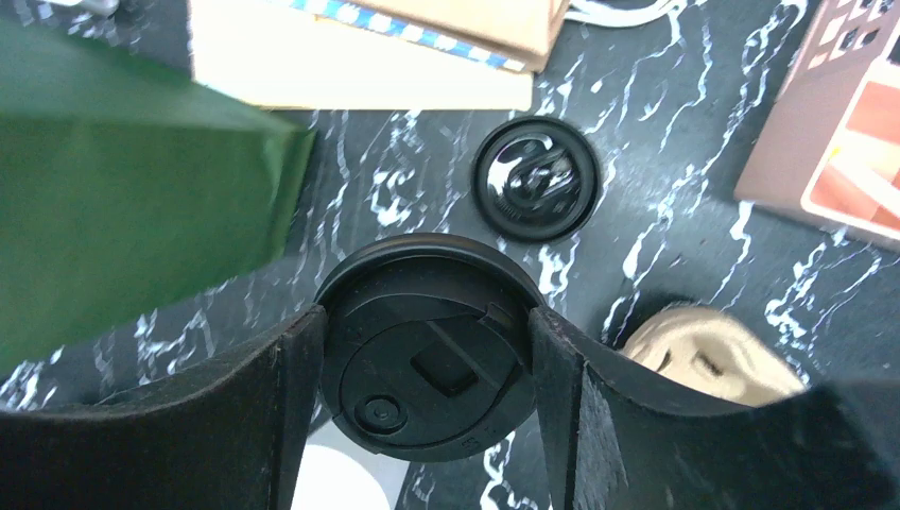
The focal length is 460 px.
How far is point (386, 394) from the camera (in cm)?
15.1
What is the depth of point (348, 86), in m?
0.34
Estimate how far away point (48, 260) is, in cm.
18.4
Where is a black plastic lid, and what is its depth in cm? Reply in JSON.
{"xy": [535, 186], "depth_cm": 30.8}
